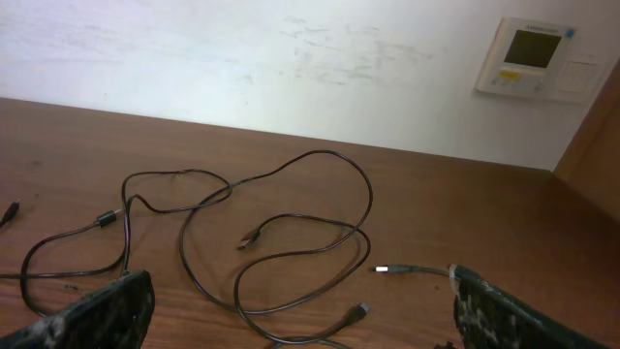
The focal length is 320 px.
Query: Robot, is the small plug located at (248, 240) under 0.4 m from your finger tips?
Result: Yes.
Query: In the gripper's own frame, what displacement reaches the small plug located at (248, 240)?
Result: Left 0.066 m, then down 0.140 m, then forward 0.212 m.
